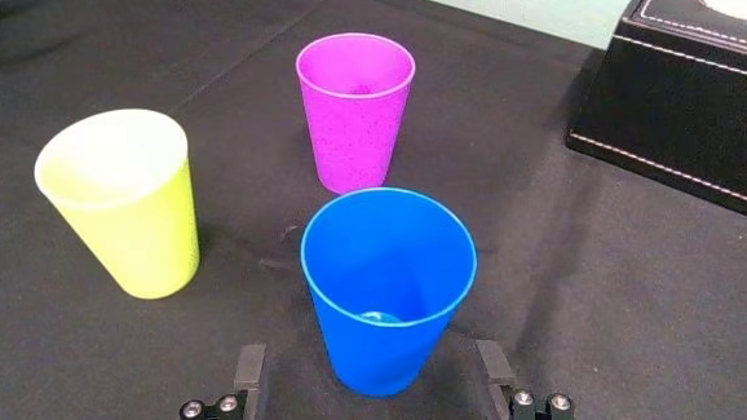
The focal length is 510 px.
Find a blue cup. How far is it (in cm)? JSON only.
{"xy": [389, 257], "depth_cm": 23.4}
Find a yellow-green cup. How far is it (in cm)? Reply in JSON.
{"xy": [114, 171], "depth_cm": 24.8}
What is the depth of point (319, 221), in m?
0.203
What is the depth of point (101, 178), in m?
0.245
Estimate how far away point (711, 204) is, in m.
0.315
